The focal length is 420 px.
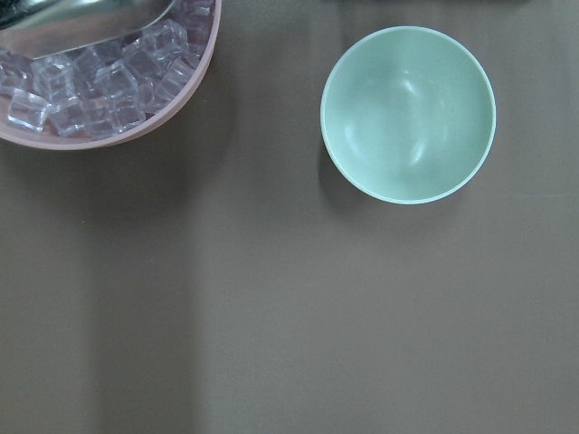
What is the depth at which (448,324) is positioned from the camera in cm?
37.6

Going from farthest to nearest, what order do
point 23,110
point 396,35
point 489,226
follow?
point 489,226, point 396,35, point 23,110

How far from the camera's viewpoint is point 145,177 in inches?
14.19

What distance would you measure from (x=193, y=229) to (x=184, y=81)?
0.413ft

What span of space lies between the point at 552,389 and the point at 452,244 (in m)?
0.16

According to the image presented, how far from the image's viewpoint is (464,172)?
1.064ft

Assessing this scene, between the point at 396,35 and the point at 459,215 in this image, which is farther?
the point at 459,215

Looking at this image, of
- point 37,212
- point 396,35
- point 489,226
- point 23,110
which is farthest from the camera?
point 489,226

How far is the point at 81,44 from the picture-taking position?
0.28m

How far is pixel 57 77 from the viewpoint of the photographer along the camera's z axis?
29.7cm

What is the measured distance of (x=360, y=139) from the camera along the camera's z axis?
0.36 metres

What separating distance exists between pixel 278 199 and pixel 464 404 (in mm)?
250

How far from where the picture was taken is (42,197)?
355mm

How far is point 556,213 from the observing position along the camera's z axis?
382 mm

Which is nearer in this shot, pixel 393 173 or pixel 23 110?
pixel 23 110

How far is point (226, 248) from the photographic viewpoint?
36.5 centimetres

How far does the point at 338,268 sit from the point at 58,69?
267mm

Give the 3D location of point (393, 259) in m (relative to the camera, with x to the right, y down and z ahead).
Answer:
(0.092, 0.040, 0.373)

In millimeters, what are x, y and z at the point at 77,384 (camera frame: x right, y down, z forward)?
(-183, 145, 357)

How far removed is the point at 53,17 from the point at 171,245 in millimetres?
187

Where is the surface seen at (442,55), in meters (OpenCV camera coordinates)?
(0.120, -0.126, 0.330)

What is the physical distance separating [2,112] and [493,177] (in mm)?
396

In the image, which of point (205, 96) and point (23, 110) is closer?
point (23, 110)
